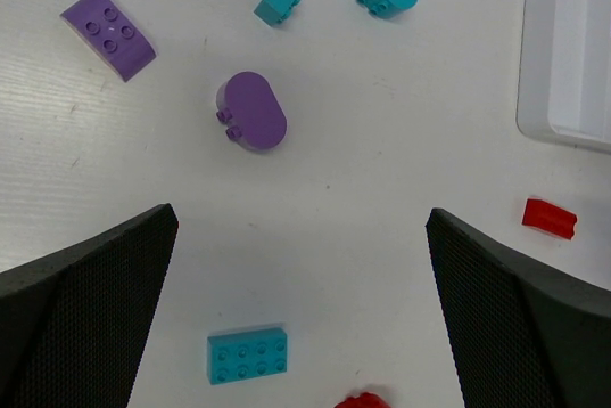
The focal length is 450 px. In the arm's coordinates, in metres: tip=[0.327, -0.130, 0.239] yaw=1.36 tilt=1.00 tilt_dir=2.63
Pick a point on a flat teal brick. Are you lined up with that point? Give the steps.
Flat teal brick: at (248, 355)
Going straight down, the gripper lands at: (192, 195)
Offset right in the image ≈ 0.045 m
Offset up in the image ≈ -0.126 m
Image right, in the arm's axes = (cos(yaw), sin(yaw)) = (cos(1.36), sin(1.36)) = (0.209, 0.978)
Image up, in the arm's axes = (-sin(yaw), cos(yaw)) = (-0.978, 0.209)
Move = offset right × image right + offset up × image up = 0.045 × (0.209, 0.978) + (-0.126) × (-0.978, 0.209) = (0.133, 0.018) m
New position = tip + move = (0.327, -0.130) + (0.133, 0.018) = (0.460, -0.112) m
Distance to move = √(0.133² + 0.018²) = 0.134 m
Lined up (within 0.02 m)? 0.134 ≥ 0.02, so no
